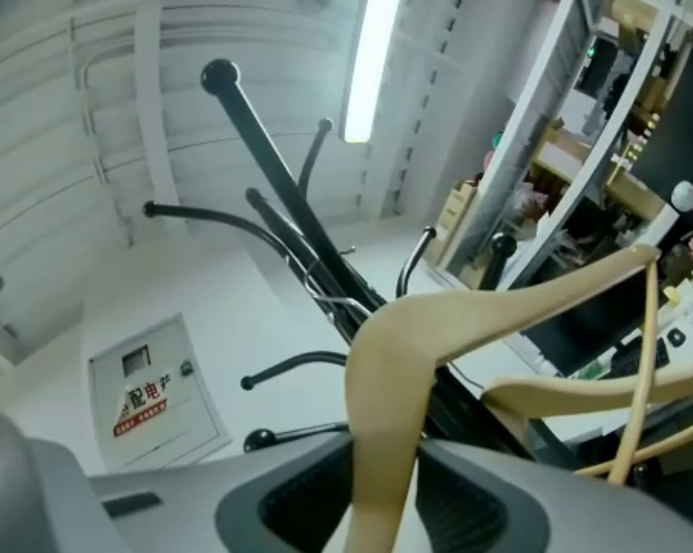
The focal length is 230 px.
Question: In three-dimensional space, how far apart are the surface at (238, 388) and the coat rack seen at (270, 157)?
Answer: 81.1 cm

